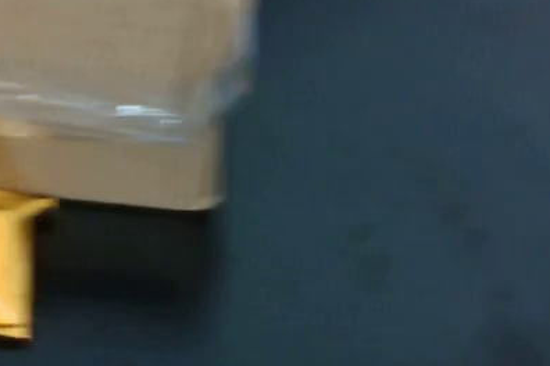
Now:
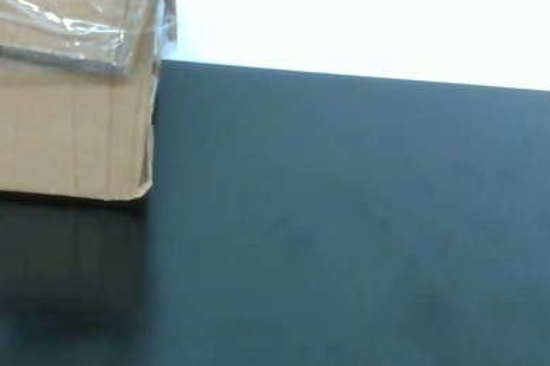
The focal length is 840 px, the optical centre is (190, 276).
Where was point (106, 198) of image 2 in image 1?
[169, 208]
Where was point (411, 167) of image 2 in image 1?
[525, 139]
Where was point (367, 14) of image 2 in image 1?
out of view
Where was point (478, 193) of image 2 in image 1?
out of view
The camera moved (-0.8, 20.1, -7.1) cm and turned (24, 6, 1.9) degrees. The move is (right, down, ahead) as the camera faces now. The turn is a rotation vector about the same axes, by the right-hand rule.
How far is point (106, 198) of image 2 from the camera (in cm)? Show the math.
Match in image 1: (169, 208)
Lens distortion: small
Without the rotation = (169, 208) rotated by (-24, -6, -1.9) degrees = (79, 575)
Shift in y = 575 - 198 = 377 px
Pixels from centre = 575 - 276 = 299 px
Depth = (focal length × move down - pixels from centre × move ahead) / shift = (840 × 20.1 - 299 × (-7.1)) / 377 = (16884 - (-2122.9)) / 377 = 19006.9 / 377 = 50.4 cm
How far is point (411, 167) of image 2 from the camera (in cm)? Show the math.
Match in image 1: (525, 139)
Lens distortion: small
Without the rotation = (525, 139) rotated by (-24, -6, -1.9) degrees = (432, 486)
Shift in y = 486 - 167 = 319 px
Pixels from centre = 486 - 276 = 210 px
Depth = (focal length × move down - pixels from centre × move ahead) / shift = (840 × 20.1 - 210 × (-7.1)) / 319 = (16884 - (-1491)) / 319 = 18375 / 319 = 57.6 cm
